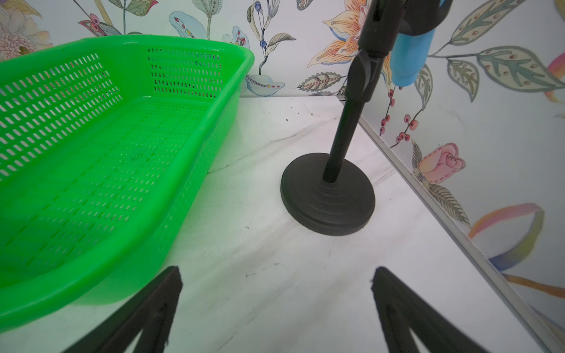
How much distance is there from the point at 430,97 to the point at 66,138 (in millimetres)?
533

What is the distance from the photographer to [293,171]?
251 millimetres

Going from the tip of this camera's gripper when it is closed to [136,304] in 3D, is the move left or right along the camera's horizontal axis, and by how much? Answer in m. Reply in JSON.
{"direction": "left", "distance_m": 0.054}

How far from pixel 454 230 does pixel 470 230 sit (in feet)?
0.053

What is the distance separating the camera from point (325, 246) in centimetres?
20.3

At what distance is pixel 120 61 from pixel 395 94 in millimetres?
493

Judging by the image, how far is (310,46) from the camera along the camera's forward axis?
41.1cm

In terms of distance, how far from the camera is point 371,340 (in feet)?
0.499

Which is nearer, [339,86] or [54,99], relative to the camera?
[54,99]

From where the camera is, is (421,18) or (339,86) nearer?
(421,18)

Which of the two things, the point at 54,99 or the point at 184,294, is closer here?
the point at 184,294

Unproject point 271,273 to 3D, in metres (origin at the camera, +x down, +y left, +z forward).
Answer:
(0.089, 0.004, 0.182)

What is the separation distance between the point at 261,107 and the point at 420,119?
0.281 m

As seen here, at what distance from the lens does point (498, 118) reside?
23.3 centimetres

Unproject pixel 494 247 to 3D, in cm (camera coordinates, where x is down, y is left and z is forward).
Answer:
(9.0, -27.1, 24.5)

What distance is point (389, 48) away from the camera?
137 mm

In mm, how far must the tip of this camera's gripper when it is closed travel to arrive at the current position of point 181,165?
87

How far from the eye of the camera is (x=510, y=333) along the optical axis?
16.1cm

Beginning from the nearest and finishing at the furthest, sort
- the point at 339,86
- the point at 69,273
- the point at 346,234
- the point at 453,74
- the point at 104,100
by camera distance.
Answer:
1. the point at 69,273
2. the point at 346,234
3. the point at 453,74
4. the point at 104,100
5. the point at 339,86

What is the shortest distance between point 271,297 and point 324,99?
370 mm

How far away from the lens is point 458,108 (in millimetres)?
273

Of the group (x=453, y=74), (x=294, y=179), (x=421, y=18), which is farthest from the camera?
(x=453, y=74)

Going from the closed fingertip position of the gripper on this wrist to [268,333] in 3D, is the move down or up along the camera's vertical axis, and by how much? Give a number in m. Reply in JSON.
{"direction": "down", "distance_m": 0.066}

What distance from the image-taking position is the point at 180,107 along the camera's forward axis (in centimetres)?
36.6

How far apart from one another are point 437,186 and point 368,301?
23.3 centimetres

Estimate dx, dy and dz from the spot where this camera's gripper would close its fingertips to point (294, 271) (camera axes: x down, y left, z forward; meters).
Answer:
(0.038, -0.016, 0.089)

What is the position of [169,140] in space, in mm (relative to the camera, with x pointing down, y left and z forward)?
(-41, 160, 298)
